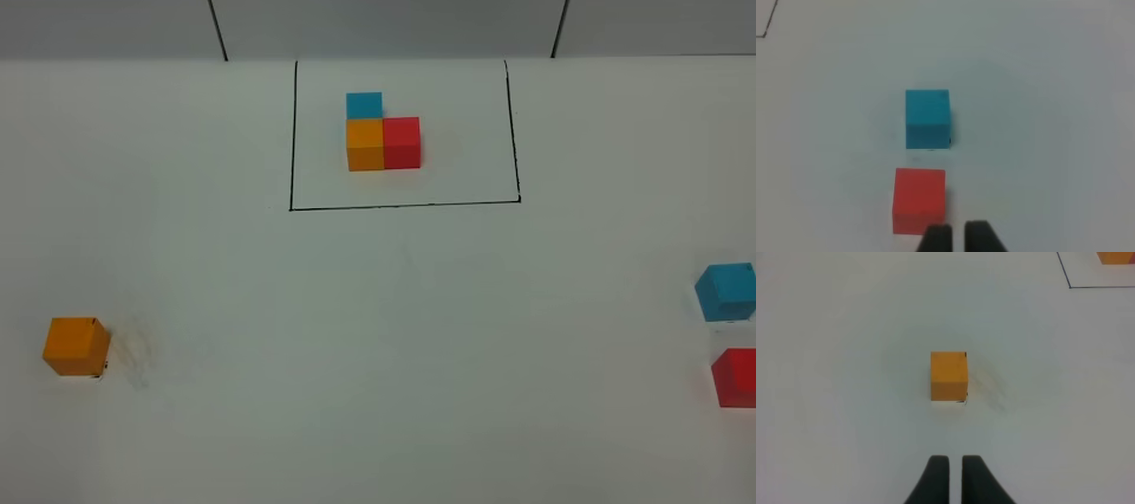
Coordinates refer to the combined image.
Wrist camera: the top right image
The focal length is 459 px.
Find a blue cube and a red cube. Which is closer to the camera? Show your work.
Blue cube: pixel (928, 118), depth ≈ 41.2 cm
Red cube: pixel (920, 199), depth ≈ 36.2 cm
Compare the depths: 36.2 < 41.2
Closer: red cube
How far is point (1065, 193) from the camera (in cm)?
42.1
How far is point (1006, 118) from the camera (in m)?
0.474
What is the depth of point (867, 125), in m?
0.457
